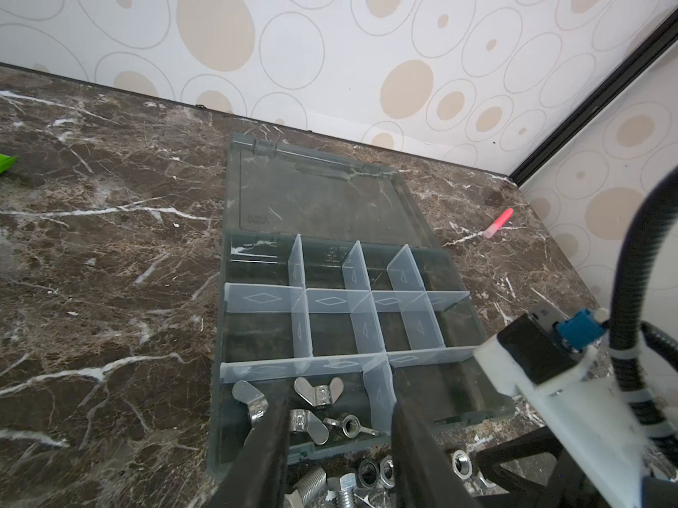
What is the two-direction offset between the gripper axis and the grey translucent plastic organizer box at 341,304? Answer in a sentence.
It's 0.5 centimeters right and 10.2 centimeters down in the gripper's frame.
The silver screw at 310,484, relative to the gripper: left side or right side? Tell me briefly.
Left, as far as I can tell.
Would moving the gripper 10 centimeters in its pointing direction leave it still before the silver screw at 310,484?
No
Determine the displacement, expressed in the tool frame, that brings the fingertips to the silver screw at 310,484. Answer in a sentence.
Using the gripper's own axes, the move from the fingertips to the silver screw at 310,484 is 2.2 centimeters left, 16.8 centimeters down and 6.5 centimeters forward.
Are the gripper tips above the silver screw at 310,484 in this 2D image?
Yes.
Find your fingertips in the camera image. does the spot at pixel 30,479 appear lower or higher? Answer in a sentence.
The spot at pixel 30,479 is lower in the camera image.
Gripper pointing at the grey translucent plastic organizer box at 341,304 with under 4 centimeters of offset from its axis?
No
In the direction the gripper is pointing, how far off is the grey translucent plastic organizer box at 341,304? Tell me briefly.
Around 20.0 centimeters forward.
